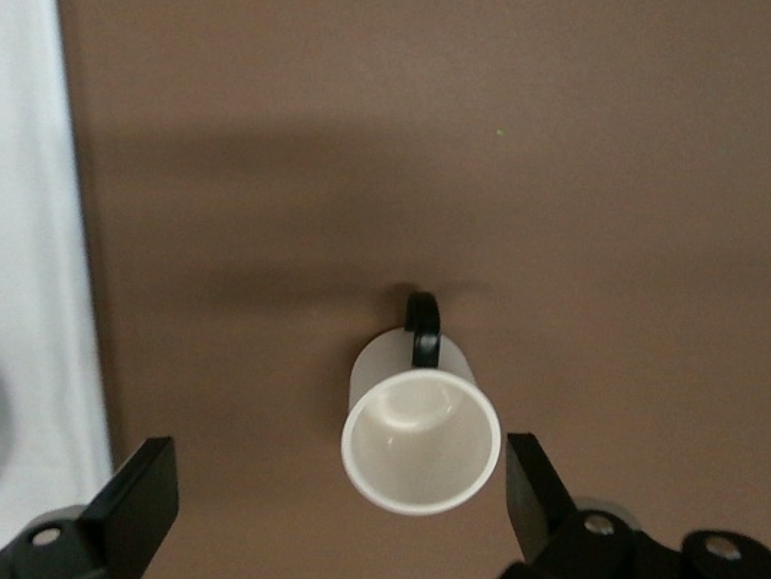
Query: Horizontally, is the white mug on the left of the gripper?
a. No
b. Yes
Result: a
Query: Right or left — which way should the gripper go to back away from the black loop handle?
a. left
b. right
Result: a
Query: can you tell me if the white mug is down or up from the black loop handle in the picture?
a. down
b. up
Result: a
